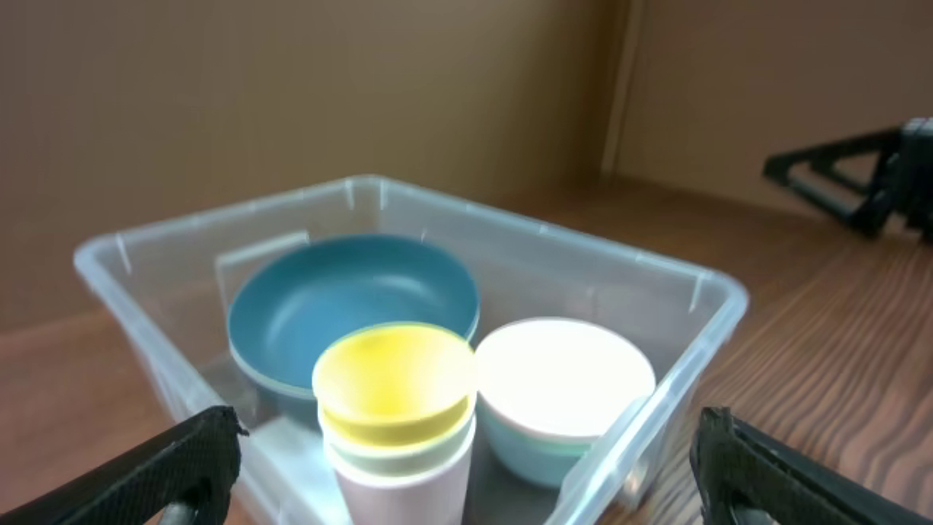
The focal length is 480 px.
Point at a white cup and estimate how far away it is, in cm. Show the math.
Location: (419, 498)
Edge pixels: (340, 487), (468, 472)
Apparent size = sqrt((468 - 340)^2 + (487 - 472)^2) = 129 px
True size: about 6.0 cm
Distance from the camera = focal length * true size / apparent size = 480 * 6.0 / 129 = 22.3 cm
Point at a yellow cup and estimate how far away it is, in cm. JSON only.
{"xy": [394, 379], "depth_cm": 24.8}
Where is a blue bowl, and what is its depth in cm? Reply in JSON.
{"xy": [360, 282], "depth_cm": 45.1}
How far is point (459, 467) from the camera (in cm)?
22.2
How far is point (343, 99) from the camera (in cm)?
63.4
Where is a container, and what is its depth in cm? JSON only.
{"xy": [166, 270], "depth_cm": 38.4}
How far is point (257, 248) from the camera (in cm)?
43.2
